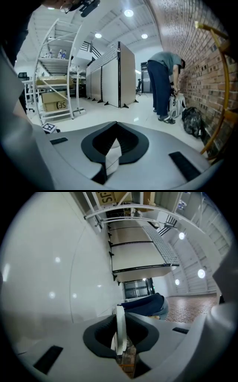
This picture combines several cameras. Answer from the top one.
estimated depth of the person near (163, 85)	2.0 feet
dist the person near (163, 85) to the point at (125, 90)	2.9 feet
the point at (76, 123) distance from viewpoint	2.1 feet
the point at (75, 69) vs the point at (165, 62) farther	The point at (75, 69)
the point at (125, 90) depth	4.6 feet
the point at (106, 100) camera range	5.6 feet
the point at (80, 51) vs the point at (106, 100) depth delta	2.7 feet
